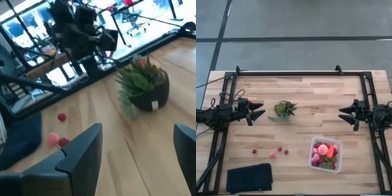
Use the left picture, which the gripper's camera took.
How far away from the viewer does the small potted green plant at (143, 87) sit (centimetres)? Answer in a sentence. The z-distance from the camera to the small potted green plant at (143, 87) is 36.6 centimetres.
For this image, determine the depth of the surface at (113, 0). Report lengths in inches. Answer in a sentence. In camera coordinates, the surface at (113, 0) has a depth of 158.3 inches.
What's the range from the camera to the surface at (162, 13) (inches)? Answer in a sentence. Along the camera's viewing axis, the surface at (162, 13) is 164.6 inches out.
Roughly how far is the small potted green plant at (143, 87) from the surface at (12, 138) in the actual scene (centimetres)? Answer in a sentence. The vector from the small potted green plant at (143, 87) to the surface at (12, 138) has a length of 46.1 centimetres.
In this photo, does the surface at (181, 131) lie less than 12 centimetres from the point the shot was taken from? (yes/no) yes
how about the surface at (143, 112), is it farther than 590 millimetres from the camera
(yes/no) no
